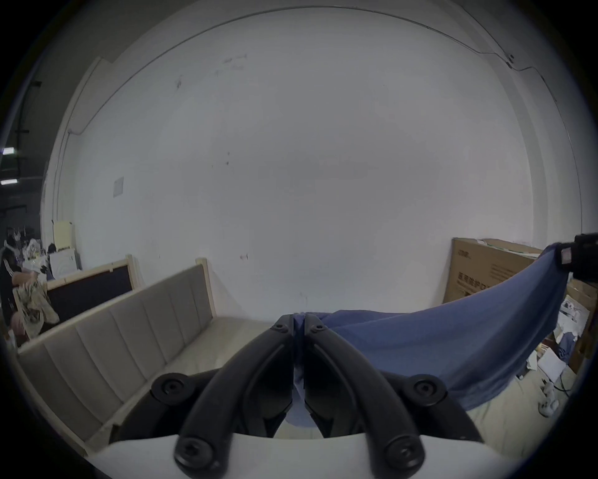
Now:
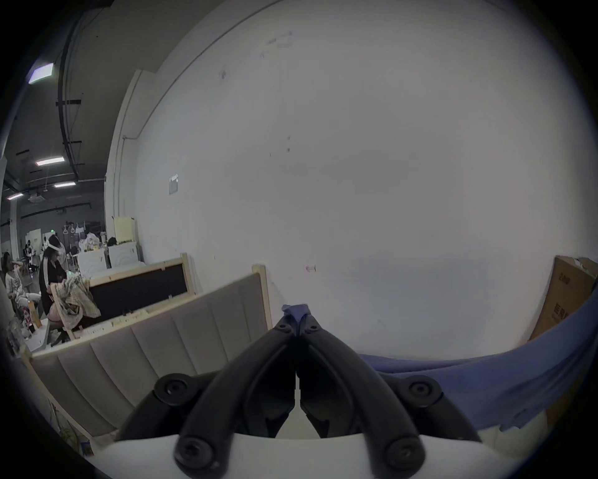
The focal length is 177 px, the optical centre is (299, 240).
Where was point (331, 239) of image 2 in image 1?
[258, 232]
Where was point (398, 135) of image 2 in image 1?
[311, 156]
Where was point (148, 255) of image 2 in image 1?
[86, 262]
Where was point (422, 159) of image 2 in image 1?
[326, 173]
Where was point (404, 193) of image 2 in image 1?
[311, 197]
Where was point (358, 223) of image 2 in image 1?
[278, 220]
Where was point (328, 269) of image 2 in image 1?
[257, 256]
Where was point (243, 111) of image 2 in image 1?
[192, 124]
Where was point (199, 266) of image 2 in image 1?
[144, 266]
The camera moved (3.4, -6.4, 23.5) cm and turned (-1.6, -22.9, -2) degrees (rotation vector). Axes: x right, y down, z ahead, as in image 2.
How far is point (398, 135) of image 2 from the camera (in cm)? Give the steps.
Same point in image 1: (311, 156)
Lens distortion: too large to triangulate
Estimated depth ≈ 51.2 cm
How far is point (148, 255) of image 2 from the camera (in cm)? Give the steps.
Same point in image 1: (86, 262)
Lens distortion: too large to triangulate
Estimated depth ≈ 215.0 cm
